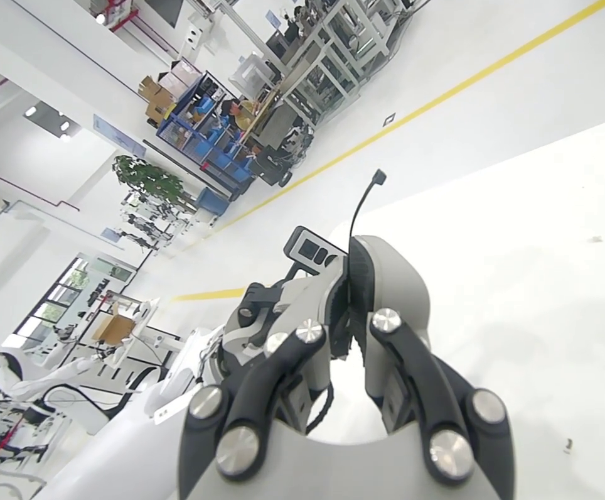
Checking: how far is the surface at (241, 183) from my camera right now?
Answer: 539.0 centimeters
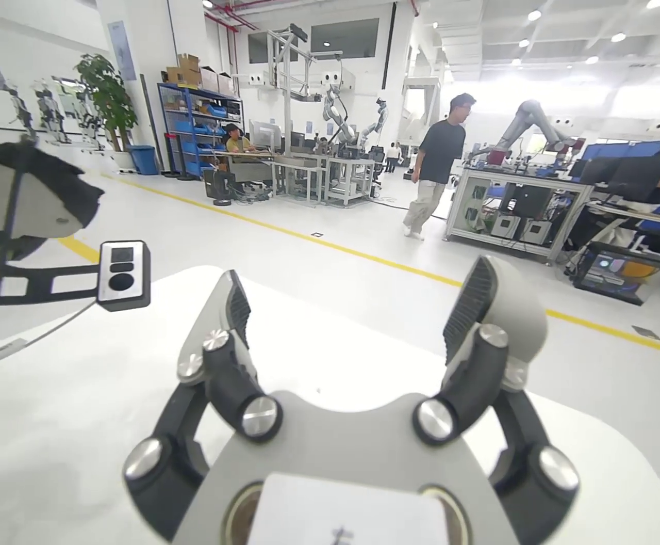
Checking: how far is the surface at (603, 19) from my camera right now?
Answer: 389.5 centimeters
